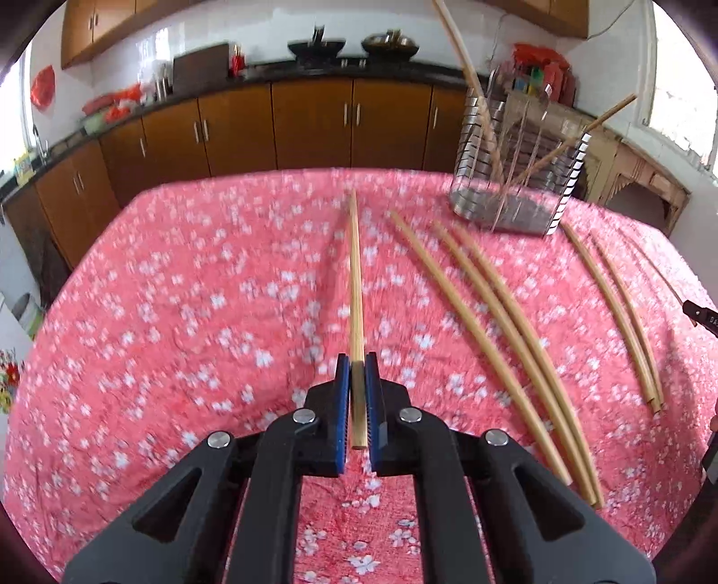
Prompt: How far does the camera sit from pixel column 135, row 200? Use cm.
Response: approximately 28.3 cm

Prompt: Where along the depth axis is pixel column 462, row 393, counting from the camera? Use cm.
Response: approximately 13.3 cm

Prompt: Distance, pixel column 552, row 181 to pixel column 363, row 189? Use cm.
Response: approximately 20.6 cm

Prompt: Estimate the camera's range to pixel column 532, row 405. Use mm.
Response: approximately 125 mm

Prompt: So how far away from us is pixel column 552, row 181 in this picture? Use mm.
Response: approximately 214 mm

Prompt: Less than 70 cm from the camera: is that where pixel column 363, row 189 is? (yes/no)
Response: yes

